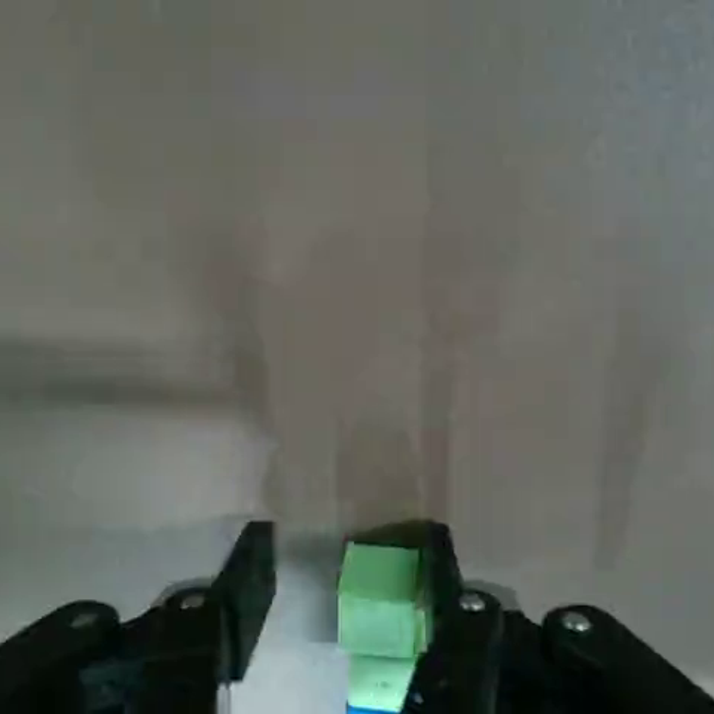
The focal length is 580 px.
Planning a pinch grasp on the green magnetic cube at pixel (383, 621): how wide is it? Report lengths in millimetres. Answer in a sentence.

A grasp on the green magnetic cube at pixel (383, 621) requires a jaw opening of about 19 millimetres.

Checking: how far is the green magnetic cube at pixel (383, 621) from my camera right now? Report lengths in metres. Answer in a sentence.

From where the picture was taken, the green magnetic cube at pixel (383, 621) is about 0.139 metres away.

